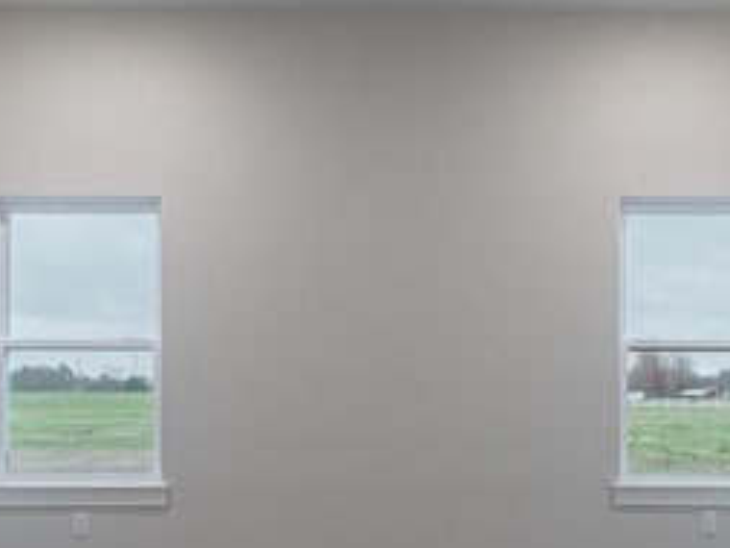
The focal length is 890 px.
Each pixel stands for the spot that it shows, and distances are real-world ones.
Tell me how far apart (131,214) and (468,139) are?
1.78m

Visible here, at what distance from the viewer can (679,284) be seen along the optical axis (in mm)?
4597

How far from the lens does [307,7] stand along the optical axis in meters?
4.71

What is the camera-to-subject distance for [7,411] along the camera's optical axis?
467 centimetres

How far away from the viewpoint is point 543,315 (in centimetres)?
448

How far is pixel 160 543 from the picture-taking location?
4.40m

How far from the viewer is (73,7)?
15.7ft

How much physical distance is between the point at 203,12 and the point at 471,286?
6.34 ft

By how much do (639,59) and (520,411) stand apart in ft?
6.20

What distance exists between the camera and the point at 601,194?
4.57 m

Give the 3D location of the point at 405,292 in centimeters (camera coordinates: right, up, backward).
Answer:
(21, -11, -453)

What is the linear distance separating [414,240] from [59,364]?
194 centimetres

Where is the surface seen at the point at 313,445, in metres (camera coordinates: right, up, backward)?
(-0.26, -0.88, -4.44)

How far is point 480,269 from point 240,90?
1.51 metres

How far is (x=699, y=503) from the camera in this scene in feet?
14.1

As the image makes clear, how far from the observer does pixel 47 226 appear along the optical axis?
480 centimetres

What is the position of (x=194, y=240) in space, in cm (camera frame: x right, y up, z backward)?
(-85, 15, -462)

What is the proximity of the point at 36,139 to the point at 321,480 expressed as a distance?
225 cm
